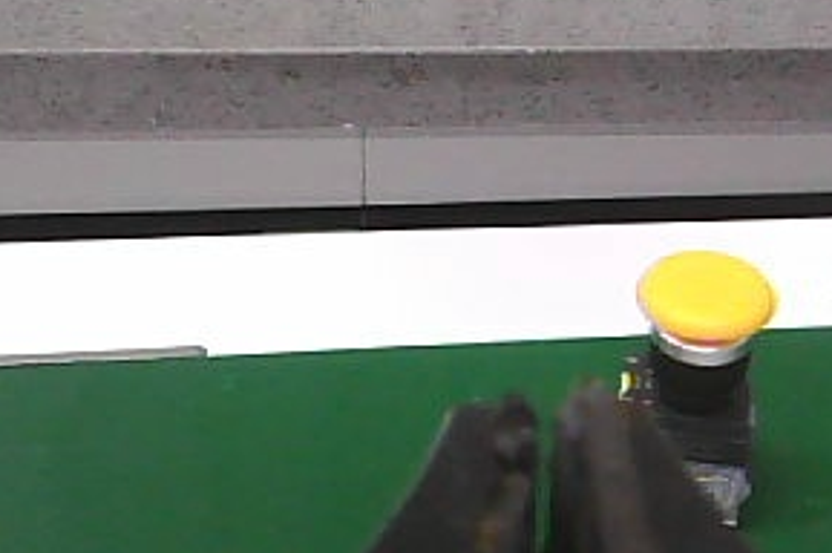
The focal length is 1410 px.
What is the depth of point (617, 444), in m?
0.105
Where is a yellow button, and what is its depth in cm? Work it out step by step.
Position in the image: (706, 298)
Endpoints: (637, 298), (775, 298)
Size in the image = 775 - 637 = 138 px
Physical size ≈ 3.7 cm
Distance = focal length × physical size / size in the image = 1410 × 3.7 / 138 = 37.8 cm
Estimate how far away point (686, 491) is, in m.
0.097
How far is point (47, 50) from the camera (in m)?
0.592
